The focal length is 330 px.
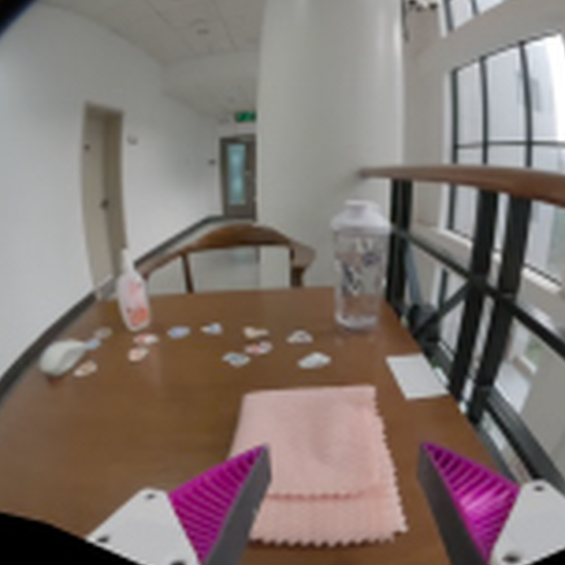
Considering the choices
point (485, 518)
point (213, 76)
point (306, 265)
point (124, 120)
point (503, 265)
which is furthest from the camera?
point (213, 76)

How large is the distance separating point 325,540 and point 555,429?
344.9 cm

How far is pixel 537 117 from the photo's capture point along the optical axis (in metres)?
2.861

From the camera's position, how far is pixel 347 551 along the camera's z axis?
0.175 meters

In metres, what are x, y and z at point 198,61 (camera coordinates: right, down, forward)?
(-1.388, -3.307, 3.835)

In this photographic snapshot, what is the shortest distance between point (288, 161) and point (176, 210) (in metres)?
4.529

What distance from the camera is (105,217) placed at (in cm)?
357.9

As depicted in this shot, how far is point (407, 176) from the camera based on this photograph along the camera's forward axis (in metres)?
0.827

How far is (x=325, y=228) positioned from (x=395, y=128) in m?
0.676

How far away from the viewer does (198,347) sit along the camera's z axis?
493mm

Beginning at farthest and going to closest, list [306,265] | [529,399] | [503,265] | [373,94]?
[529,399], [373,94], [306,265], [503,265]

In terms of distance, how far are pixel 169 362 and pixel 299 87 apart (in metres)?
1.481

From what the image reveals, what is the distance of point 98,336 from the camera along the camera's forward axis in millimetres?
555

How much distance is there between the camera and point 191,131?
598.3 cm

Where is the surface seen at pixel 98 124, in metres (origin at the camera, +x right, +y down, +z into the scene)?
(-2.302, -1.958, 3.056)

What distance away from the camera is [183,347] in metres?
0.496

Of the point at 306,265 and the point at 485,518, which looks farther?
the point at 306,265

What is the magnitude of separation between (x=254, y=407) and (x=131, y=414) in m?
0.165

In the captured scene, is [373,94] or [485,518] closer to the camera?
[485,518]

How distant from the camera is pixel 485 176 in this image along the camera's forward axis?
1.365 ft

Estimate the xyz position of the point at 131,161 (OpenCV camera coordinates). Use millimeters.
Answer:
(-2076, -1661, 3819)

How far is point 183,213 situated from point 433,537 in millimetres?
6326

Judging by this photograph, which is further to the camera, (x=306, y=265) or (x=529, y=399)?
(x=529, y=399)
